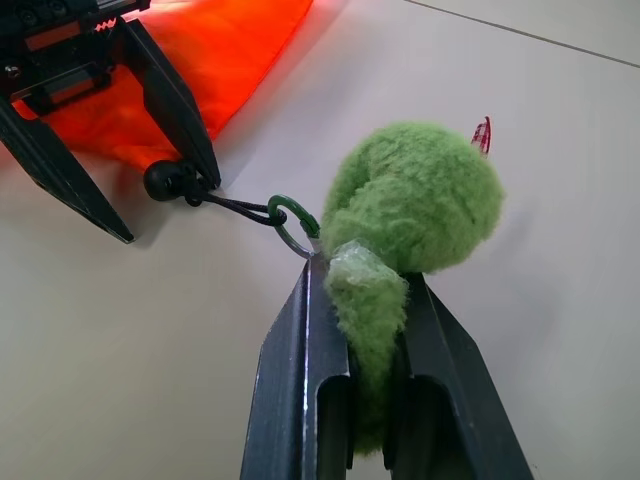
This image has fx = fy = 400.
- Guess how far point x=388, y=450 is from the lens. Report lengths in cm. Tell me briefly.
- Depth: 6.5 centimetres.
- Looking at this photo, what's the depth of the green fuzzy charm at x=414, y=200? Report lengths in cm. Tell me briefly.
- 7.2 centimetres or so.
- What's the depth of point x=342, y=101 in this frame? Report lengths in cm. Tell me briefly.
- About 21.5 centimetres from the camera.
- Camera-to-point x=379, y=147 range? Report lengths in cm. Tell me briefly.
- Around 8.2 centimetres.
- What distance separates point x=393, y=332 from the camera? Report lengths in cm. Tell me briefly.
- About 6.3 centimetres from the camera.
